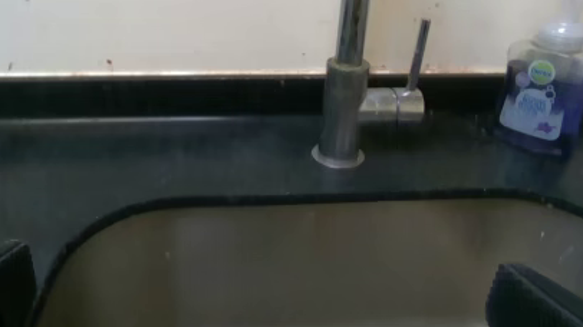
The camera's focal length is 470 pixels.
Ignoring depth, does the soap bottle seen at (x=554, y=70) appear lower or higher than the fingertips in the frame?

Higher.

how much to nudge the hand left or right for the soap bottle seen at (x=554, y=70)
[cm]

Right 23.7cm.

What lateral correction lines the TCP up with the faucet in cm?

Right 5.9cm.

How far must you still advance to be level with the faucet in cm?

26.3cm.

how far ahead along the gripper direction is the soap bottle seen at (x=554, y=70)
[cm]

31.1cm.

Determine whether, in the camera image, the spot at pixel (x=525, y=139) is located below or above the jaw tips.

Above.

